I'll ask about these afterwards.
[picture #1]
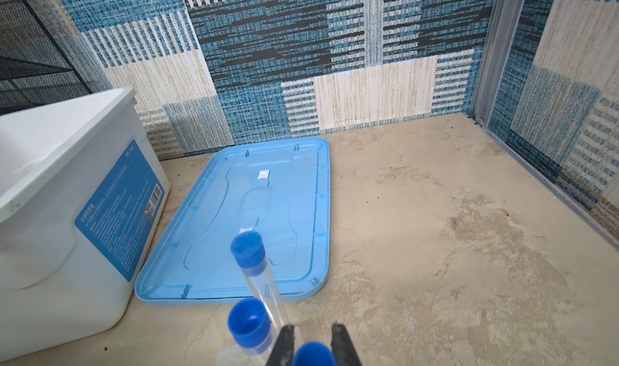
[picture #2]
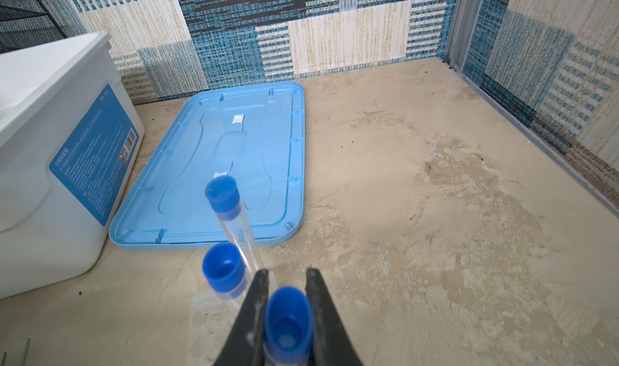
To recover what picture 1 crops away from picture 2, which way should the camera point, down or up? down
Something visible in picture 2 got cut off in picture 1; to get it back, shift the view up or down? down
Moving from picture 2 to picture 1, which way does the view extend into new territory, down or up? up
